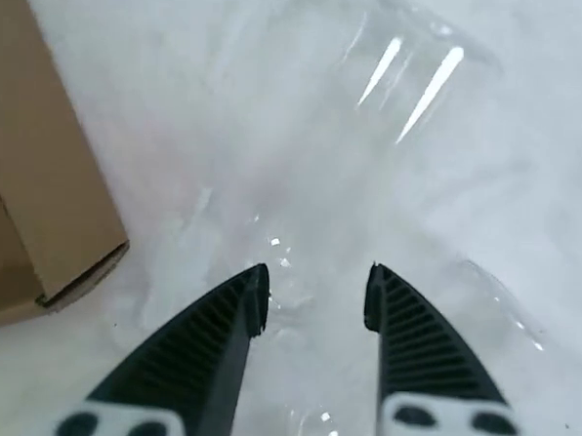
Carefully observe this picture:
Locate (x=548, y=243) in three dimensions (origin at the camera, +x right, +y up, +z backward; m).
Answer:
(0.089, -0.009, -0.153)

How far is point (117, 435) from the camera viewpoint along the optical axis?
0.072 metres

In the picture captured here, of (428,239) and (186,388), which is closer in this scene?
(186,388)

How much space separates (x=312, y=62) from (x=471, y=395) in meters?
0.103

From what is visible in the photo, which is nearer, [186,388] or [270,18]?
[186,388]

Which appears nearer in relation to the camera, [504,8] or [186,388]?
[186,388]

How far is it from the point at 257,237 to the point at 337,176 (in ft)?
0.122

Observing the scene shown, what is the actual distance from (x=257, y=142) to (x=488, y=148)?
0.076 m

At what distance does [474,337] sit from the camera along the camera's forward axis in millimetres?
165

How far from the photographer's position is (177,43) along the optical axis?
0.141m

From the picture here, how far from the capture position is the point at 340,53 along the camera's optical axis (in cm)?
13.7

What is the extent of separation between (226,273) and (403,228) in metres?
0.066

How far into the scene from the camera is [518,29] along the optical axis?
0.134 m

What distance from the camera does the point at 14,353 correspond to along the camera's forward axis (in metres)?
0.181

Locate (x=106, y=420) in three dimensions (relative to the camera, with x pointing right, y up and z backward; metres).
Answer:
(-0.031, -0.034, -0.075)

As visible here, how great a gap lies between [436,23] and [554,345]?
0.123 metres

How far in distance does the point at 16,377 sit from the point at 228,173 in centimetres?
12.9

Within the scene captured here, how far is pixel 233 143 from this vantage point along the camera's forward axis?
0.149 metres

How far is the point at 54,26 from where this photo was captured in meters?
0.141

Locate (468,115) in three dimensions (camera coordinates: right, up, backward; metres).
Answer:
(0.056, 0.033, -0.141)

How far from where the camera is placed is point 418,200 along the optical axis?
0.149 m
